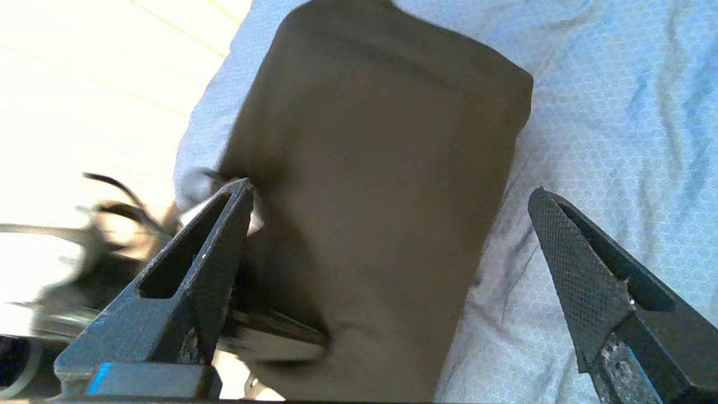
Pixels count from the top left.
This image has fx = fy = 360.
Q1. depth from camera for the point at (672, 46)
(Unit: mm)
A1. 265

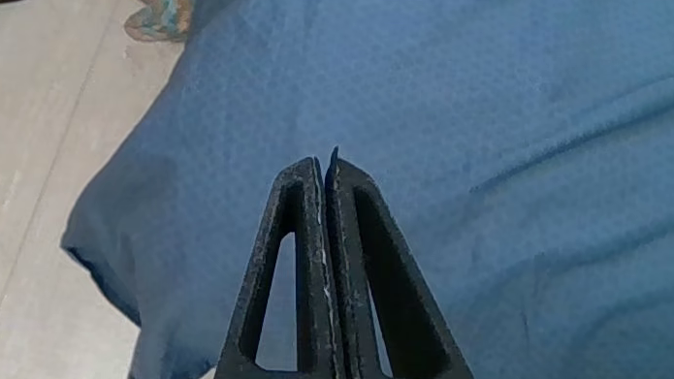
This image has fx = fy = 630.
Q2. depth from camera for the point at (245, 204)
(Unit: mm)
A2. 337

